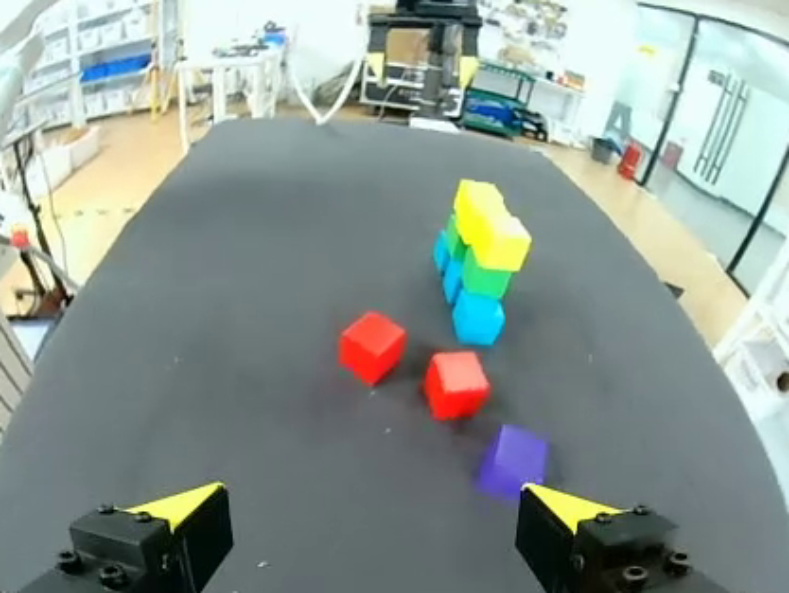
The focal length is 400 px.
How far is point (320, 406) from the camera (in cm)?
24.4
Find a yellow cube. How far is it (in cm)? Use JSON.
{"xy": [504, 241], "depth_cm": 26.1}
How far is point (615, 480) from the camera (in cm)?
23.2
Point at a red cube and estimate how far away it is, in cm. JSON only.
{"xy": [369, 343], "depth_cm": 24.9}
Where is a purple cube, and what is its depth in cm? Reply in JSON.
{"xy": [517, 457], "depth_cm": 20.5}
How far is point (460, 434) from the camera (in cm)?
24.4
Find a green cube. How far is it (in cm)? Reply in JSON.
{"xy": [487, 283], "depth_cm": 28.5}
